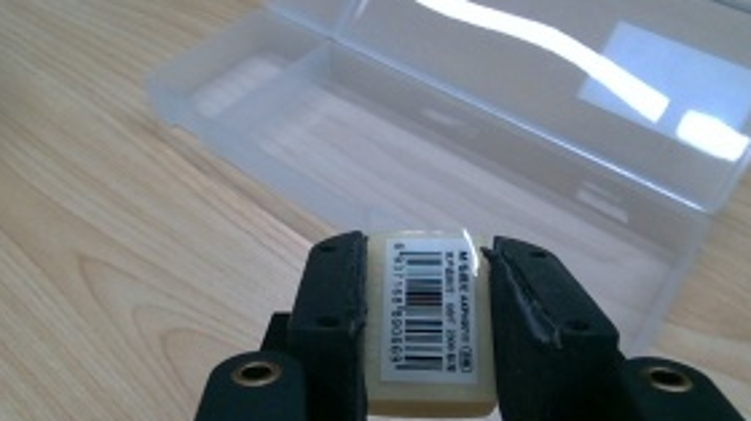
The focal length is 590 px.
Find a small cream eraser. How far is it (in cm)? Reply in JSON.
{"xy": [430, 355], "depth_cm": 9.3}
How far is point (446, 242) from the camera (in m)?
0.104
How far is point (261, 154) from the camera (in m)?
0.237
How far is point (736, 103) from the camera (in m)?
0.200
